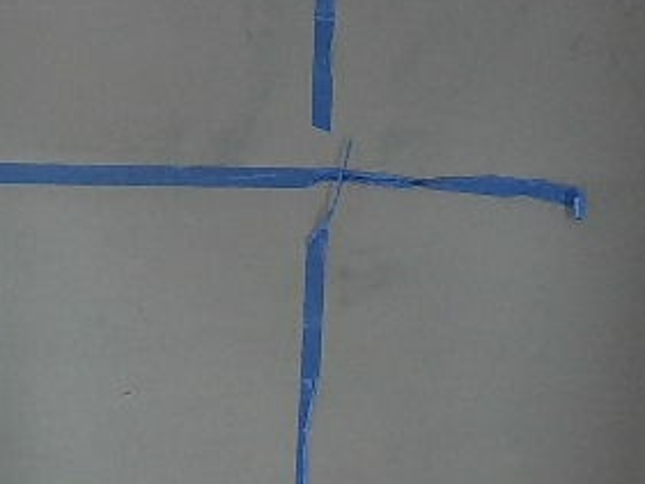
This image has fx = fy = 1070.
The camera's distance to the spot at column 315, row 42 comes out to 525 mm.
Measured from the camera, the spot at column 641, row 329 is 575 mm away.
The spot at column 12, row 414 has a depth from the camera of 513 mm.
As far as I can tell, the spot at column 581, row 292 is 567 mm from the camera.
